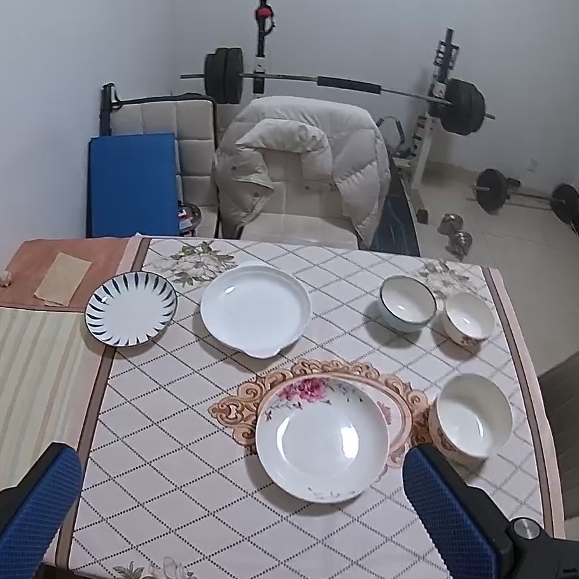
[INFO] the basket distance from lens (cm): no basket in this image
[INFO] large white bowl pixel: <471, 415>
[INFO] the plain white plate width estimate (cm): 19.5
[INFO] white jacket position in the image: <301, 171>
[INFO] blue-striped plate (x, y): <131, 311>
